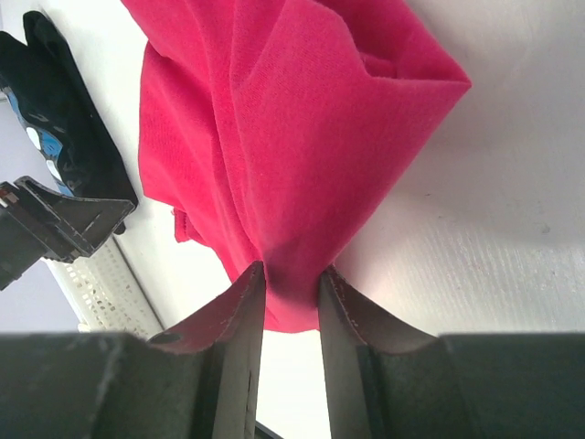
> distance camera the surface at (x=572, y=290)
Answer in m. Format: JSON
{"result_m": 0.127}
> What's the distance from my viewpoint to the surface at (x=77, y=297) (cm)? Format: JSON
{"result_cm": 58.2}
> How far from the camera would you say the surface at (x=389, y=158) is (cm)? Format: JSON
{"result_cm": 12.0}
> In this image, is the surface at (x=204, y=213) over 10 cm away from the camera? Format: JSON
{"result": true}
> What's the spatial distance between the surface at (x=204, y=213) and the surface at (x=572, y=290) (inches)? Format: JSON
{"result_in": 7.7}
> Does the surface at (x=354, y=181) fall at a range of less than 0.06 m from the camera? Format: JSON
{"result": false}
